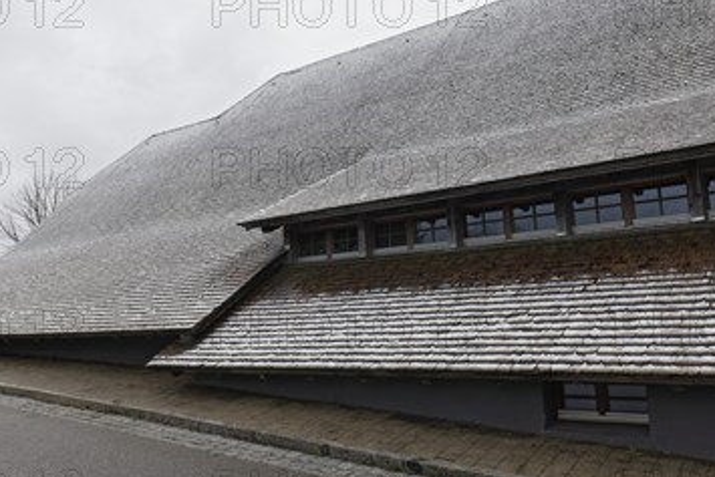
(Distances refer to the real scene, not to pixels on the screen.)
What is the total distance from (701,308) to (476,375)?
121 inches

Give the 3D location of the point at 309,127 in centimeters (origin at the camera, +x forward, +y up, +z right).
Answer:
(1968, 357, -150)

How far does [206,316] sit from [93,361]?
6562 mm

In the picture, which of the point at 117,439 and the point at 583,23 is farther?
the point at 583,23

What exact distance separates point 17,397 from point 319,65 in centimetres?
1620

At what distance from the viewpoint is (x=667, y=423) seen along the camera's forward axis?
7.50 meters

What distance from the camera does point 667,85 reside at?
453 inches

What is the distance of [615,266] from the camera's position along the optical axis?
29.3ft

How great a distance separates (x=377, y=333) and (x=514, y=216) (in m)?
3.26

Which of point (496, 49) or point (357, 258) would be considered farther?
point (496, 49)

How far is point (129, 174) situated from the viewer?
2832 cm

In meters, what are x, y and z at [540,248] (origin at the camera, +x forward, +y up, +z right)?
(10.29, -0.17, 3.18)

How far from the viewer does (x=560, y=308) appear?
8748 millimetres

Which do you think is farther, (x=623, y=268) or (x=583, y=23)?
(x=583, y=23)

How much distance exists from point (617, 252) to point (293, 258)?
24.0 ft

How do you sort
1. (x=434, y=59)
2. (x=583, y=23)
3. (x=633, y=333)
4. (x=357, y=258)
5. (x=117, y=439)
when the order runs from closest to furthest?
(x=633, y=333), (x=117, y=439), (x=357, y=258), (x=583, y=23), (x=434, y=59)

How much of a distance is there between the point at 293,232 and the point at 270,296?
5.34ft

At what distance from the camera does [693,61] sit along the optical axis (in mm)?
11733

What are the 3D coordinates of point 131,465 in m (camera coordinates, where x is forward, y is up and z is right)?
(9.11, -3.24, -3.19)

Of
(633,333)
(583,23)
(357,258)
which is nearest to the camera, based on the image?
(633,333)

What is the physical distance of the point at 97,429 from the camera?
1120cm

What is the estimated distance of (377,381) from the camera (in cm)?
1053

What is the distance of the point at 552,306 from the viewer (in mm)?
8872
